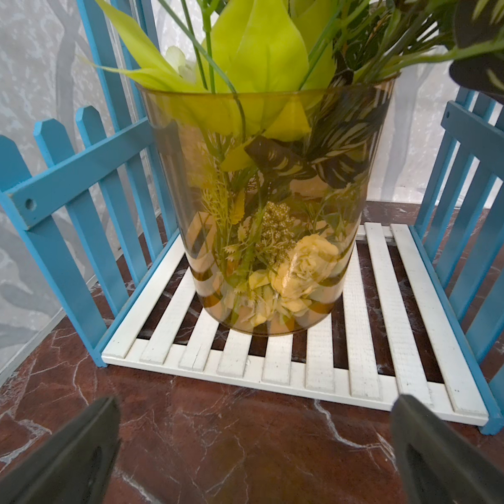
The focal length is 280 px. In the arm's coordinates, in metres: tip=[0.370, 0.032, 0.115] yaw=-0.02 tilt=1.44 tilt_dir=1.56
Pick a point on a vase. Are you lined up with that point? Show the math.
Vase: pixel (269, 219)
Spot straight below the gripper: below the image
Offset right in the image ≈ 0.011 m
Offset up in the image ≈ 0.104 m
Image right, in the arm's axes = (cos(yaw), sin(yaw)) = (cos(-0.02), sin(-0.02)) = (1.000, -0.020)
Image up, in the arm's axes = (-sin(yaw), cos(yaw)) = (0.020, 1.000)
Move = offset right × image right + offset up × image up = 0.011 × (1.000, -0.020) + 0.104 × (0.020, 1.000) = (0.013, 0.104) m
New position = tip + move = (0.370, 0.032) + (0.013, 0.104) = (0.383, 0.136) m
Distance to move = √(0.013² + 0.104²) = 0.105 m
Lined up (within 0.02 m)? 0.105 ≥ 0.02, so no
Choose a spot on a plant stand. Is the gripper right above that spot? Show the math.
Plant stand: pixel (326, 362)
Spot straight below the gripper: below the image
Offset right in the image ≈ 0.051 m
Offset up in the image ≈ 0.078 m
Image right, in the arm's axes = (cos(yaw), sin(yaw)) = (cos(-0.02), sin(-0.02)) = (1.000, -0.020)
Image up, in the arm's axes = (-sin(yaw), cos(yaw)) = (0.020, 1.000)
Move = offset right × image right + offset up × image up = 0.051 × (1.000, -0.020) + 0.078 × (0.020, 1.000) = (0.053, 0.077) m
New position = tip + move = (0.370, 0.032) + (0.053, 0.077) = (0.423, 0.109) m
Distance to move = √(0.053² + 0.077²) = 0.093 m
Lined up (within 0.02 m)? 0.093 ≥ 0.02, so no
